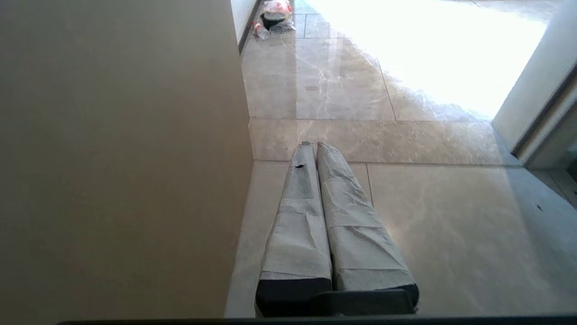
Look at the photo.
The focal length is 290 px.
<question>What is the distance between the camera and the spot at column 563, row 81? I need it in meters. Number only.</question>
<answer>0.841</answer>
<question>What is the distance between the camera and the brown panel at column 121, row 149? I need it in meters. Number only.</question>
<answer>0.317</answer>
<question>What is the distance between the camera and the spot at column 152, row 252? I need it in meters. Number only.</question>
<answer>0.381</answer>
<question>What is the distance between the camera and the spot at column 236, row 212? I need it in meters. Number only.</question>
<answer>0.815</answer>
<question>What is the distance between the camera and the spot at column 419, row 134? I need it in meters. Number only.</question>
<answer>1.146</answer>
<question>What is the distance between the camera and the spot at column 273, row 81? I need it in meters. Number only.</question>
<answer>1.452</answer>
